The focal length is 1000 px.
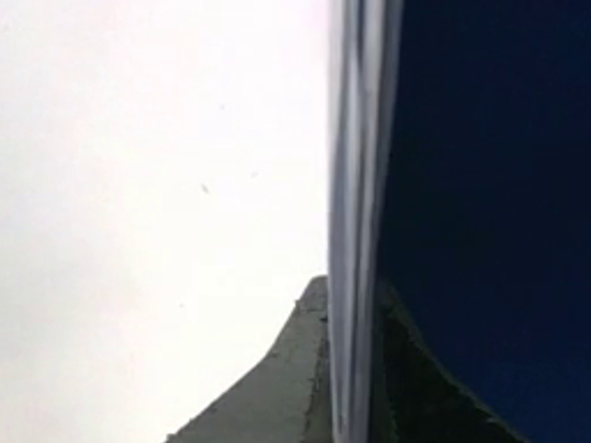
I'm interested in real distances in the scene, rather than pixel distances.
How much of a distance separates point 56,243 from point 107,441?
0.05 metres

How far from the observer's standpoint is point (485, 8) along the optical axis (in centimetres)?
13.3

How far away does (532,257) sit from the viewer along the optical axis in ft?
0.47

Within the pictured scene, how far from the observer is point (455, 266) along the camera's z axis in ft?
0.49

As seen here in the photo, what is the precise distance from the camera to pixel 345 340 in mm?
112

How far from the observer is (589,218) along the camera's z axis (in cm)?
13.6

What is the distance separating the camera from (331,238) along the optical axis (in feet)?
0.49

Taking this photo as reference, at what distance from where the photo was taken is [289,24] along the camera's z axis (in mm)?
142

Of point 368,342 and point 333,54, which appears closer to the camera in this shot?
point 368,342

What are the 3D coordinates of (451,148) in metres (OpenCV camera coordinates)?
(0.023, -0.011, 0.143)

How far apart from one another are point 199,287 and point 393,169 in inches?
1.87

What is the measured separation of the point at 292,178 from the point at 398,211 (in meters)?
0.02

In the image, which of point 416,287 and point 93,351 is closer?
point 416,287

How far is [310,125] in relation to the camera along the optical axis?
0.478 ft

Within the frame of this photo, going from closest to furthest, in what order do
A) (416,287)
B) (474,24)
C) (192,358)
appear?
(474,24)
(416,287)
(192,358)

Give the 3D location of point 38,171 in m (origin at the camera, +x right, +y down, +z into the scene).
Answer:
(-0.049, -0.010, 0.196)

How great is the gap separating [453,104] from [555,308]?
1.31 inches

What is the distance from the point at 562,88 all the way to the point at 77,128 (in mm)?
91

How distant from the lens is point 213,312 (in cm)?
17.8

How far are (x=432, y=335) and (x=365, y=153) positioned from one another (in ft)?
0.11

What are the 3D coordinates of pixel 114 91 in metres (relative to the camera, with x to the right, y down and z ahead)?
(-0.031, -0.023, 0.173)

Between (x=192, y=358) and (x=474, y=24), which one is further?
(x=192, y=358)

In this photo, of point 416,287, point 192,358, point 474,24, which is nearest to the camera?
point 474,24
